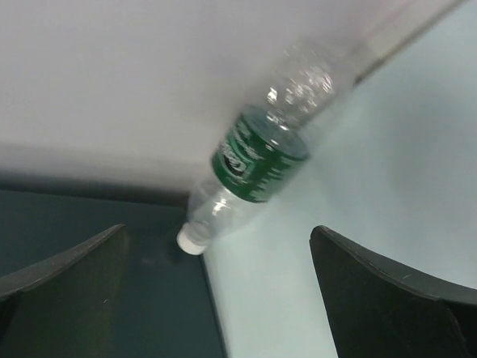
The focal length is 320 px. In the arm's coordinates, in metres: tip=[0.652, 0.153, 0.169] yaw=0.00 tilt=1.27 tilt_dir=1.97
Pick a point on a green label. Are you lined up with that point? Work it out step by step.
Green label: pixel (251, 168)
Where the gripper would land, going straight down: (363, 239)
Offset right in the image ~ -0.050 m
Offset up in the image ~ 0.055 m
Image right, in the arm's axes = (cos(yaw), sin(yaw)) = (cos(0.00), sin(0.00)) = (1.000, 0.000)
Image up, in the arm's axes = (-sin(yaw), cos(yaw)) = (0.000, 1.000)
Move = offset right * image right + offset up * image up = -0.050 * (1.000, 0.000) + 0.055 * (0.000, 1.000) = (-0.050, 0.055) m
Target = tip + move = (0.652, 0.153) + (-0.050, 0.055) = (0.602, 0.208) m
Distance to move = sqrt((-0.050)**2 + 0.055**2) = 0.074 m
Lined up (within 0.02 m)? 0.074 >= 0.02, so no
